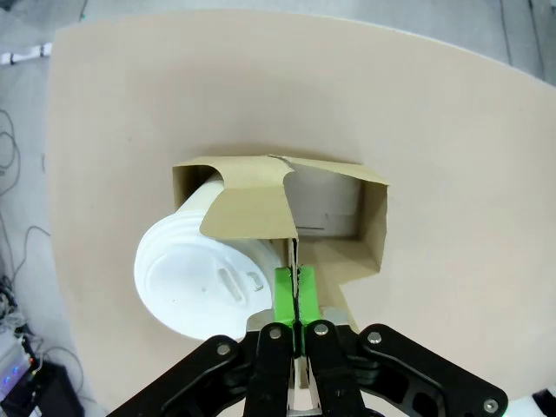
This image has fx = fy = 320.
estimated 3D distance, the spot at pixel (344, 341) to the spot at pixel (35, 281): 1.919 m.
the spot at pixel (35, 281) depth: 1.375 m.
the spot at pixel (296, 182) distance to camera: 0.338 m.
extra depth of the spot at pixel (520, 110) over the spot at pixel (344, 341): 0.213 m.
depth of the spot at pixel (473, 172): 0.335 m.
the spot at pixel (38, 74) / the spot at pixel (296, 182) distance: 1.595 m.
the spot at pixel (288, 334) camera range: 0.103 m.
